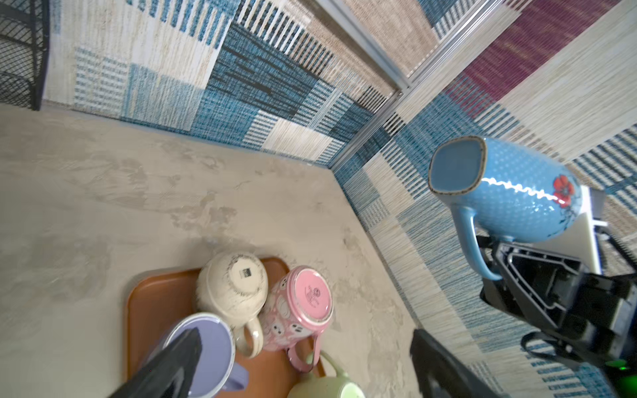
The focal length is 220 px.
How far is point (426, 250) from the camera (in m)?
0.690
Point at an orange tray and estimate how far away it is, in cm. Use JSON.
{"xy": [160, 301], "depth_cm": 30.3}
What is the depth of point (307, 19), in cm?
46.6
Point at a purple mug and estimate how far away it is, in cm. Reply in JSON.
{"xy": [220, 375], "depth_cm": 22.9}
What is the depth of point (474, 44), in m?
0.626
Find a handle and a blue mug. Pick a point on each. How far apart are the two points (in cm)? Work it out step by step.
Handle: at (463, 214), depth ≈ 19.0 cm
Blue mug: at (505, 188), depth ≈ 17.1 cm
Offset across the image ≈ 2.8 cm
Depth offset = 19.0 − 17.1 = 1.9 cm
Total distance = √(offset across the image² + depth offset²) = √(2.8² + 1.9²) = 3.4 cm
